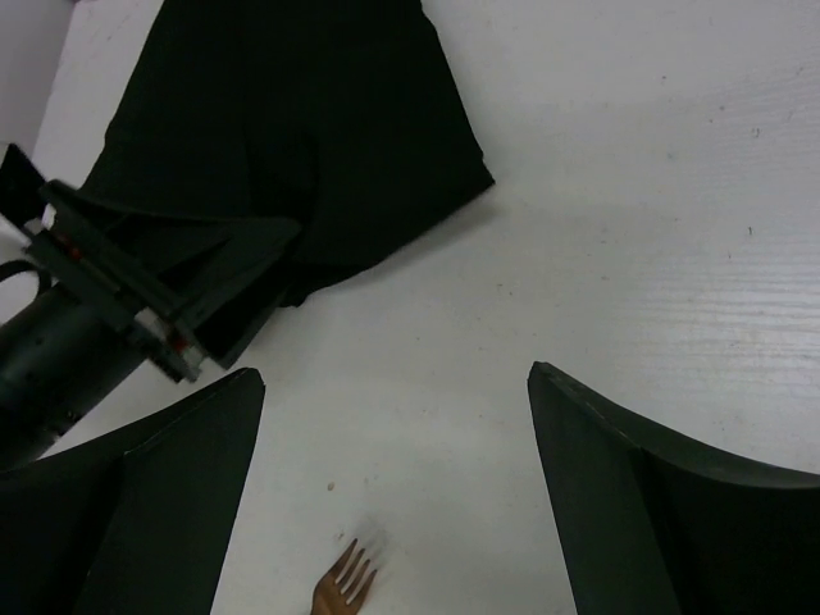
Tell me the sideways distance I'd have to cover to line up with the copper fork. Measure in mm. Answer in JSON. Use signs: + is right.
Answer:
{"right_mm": -34}
